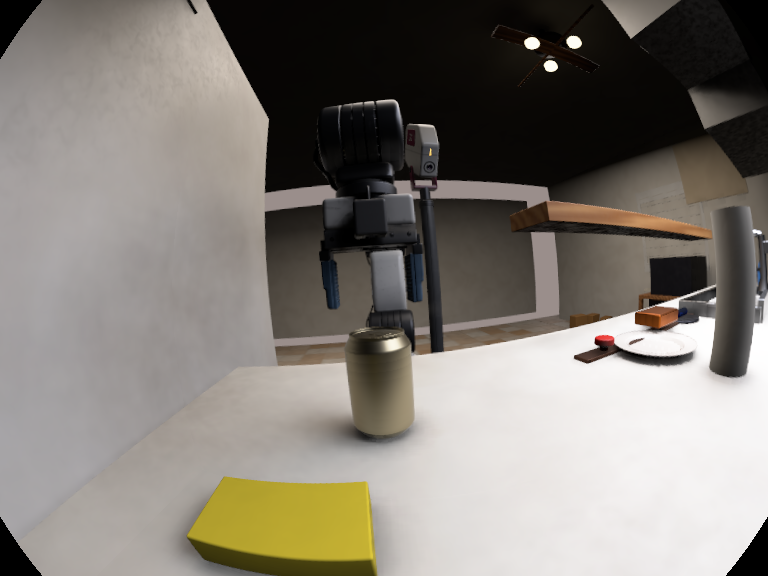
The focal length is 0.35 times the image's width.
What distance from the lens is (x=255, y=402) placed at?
39.7 cm

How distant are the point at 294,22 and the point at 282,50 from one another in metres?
0.284

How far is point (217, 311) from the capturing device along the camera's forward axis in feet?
2.108

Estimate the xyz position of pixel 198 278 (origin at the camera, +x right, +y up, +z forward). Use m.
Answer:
(-0.458, 0.023, 0.556)

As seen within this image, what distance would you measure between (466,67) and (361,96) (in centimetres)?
97.5

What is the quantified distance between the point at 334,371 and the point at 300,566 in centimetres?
46.8

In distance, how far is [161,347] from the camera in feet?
1.277

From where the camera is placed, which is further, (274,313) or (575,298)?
(274,313)

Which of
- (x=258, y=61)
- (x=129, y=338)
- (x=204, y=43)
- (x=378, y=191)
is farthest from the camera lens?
(x=258, y=61)

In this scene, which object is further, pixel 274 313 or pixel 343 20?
pixel 274 313

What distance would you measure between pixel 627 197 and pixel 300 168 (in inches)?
196.62

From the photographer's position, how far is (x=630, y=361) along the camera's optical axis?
0.353 meters

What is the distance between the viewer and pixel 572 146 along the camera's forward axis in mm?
2788

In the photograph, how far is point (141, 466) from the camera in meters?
0.172

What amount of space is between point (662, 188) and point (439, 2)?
3633mm

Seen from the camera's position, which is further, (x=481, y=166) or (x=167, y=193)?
(x=481, y=166)

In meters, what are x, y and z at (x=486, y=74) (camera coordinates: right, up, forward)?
(0.875, 1.823, 1.674)

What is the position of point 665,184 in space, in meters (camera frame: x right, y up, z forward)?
(3.788, 1.393, 1.986)

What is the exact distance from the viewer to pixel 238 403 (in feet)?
1.274

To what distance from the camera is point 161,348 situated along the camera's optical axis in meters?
0.389

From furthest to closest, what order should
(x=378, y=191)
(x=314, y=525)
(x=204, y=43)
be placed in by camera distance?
(x=204, y=43)
(x=378, y=191)
(x=314, y=525)

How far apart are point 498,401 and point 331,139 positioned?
406mm

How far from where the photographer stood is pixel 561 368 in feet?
1.365
